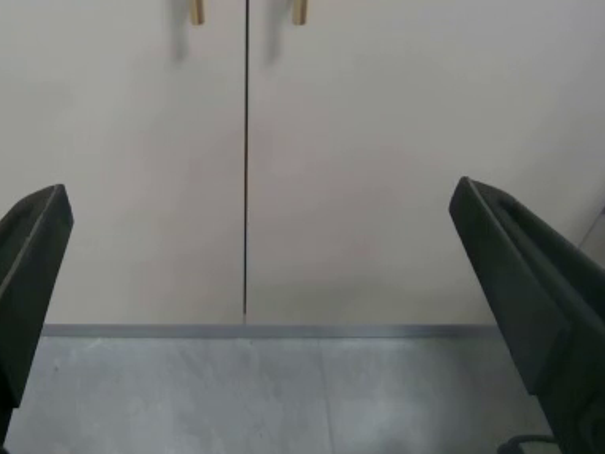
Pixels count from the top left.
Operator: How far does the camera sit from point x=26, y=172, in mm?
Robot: About 479 mm
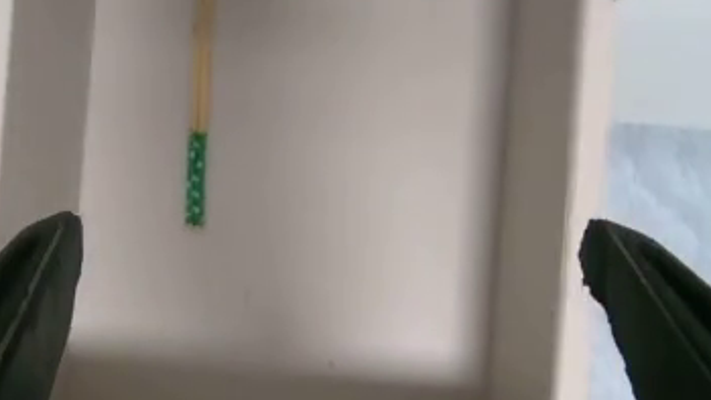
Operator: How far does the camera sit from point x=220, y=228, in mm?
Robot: About 509 mm
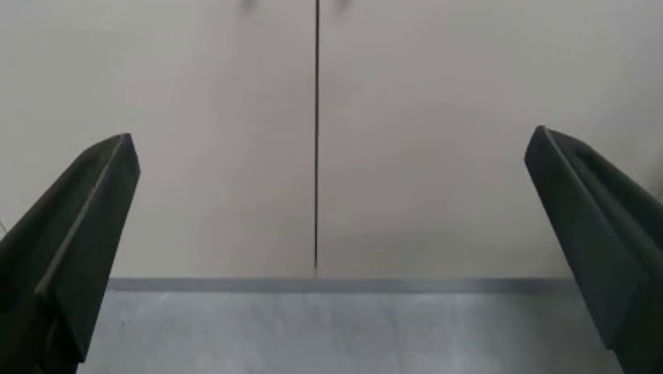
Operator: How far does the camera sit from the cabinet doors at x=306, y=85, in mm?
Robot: About 482 mm
